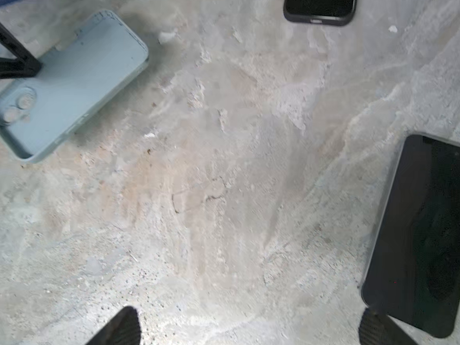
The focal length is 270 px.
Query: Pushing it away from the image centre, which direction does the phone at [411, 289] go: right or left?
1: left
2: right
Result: 2
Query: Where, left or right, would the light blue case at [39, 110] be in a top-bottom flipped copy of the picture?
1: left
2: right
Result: 1
